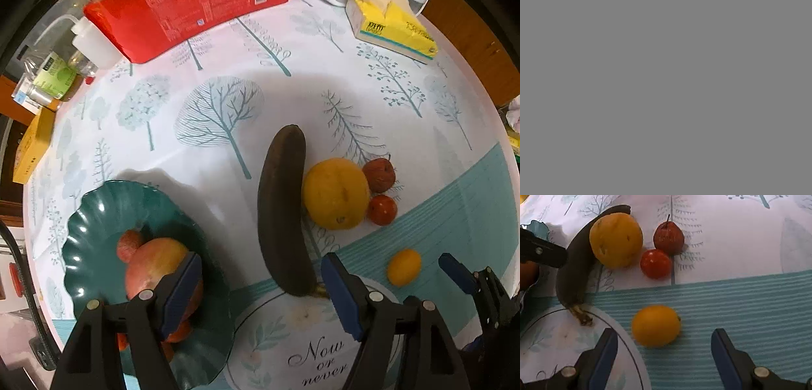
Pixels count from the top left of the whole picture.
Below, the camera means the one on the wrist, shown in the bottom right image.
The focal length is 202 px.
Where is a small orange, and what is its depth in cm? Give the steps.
Location: (656, 324)
Endpoints: (632, 334), (679, 317)
Size in pixels = √((679 − 632)² + (334 − 317)²) = 50 px
Real size ≈ 3.7 cm
Distance from the camera = focal length × real size ÷ size in pixels = 202 × 3.7 ÷ 50 = 14.9 cm
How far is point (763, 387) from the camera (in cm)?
6.3
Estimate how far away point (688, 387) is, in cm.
13.2
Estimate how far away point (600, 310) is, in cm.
18.8
